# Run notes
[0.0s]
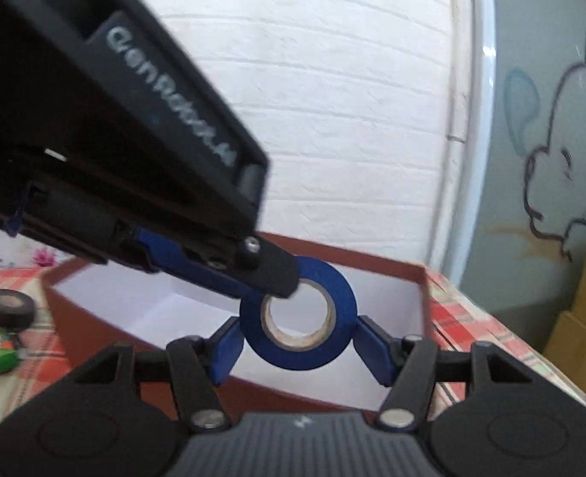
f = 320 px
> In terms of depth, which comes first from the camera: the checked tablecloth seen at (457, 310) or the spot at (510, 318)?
checked tablecloth seen at (457, 310)
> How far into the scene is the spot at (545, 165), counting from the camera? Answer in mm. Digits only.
620
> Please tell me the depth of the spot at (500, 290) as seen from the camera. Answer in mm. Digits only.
693
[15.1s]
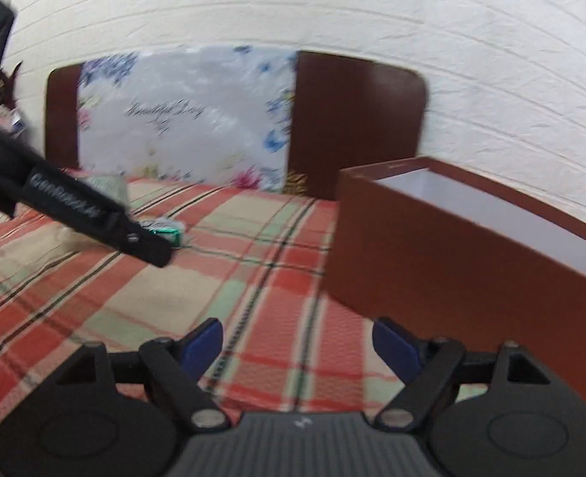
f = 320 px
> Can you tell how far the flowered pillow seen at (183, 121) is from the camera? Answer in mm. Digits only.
506
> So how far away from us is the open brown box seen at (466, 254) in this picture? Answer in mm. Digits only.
166
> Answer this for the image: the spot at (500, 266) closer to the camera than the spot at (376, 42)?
yep
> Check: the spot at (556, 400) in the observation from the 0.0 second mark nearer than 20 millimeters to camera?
nope
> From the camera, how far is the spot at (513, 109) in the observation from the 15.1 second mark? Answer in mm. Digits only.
409
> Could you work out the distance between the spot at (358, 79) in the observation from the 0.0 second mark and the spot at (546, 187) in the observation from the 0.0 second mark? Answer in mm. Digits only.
597
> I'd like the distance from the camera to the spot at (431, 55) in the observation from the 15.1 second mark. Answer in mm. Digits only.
413
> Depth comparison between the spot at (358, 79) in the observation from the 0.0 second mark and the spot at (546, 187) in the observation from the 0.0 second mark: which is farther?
spot at (546, 187) in the observation from the 0.0 second mark
